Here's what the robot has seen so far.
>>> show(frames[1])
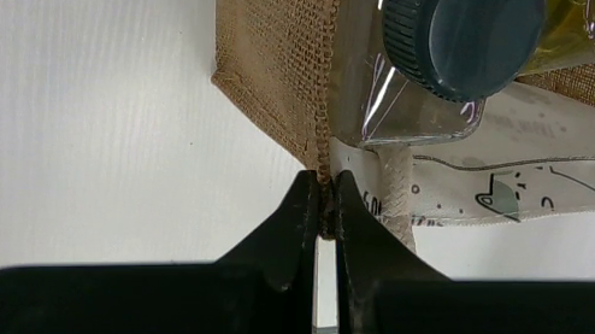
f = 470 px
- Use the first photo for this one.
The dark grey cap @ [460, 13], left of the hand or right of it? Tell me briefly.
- To grasp the dark grey cap @ [460, 13], the jaws have to slide right.
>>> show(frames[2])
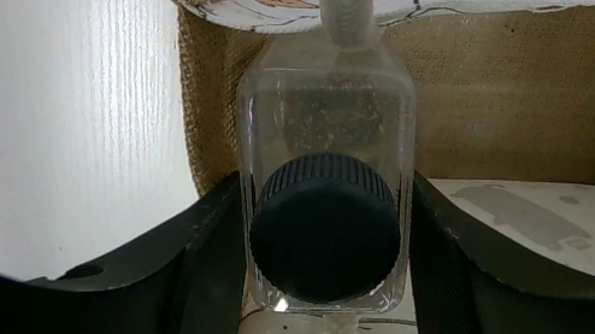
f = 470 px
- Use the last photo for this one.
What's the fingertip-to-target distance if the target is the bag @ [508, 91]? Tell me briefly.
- The distance from the fingertips to the bag @ [508, 91] is 0.166m.
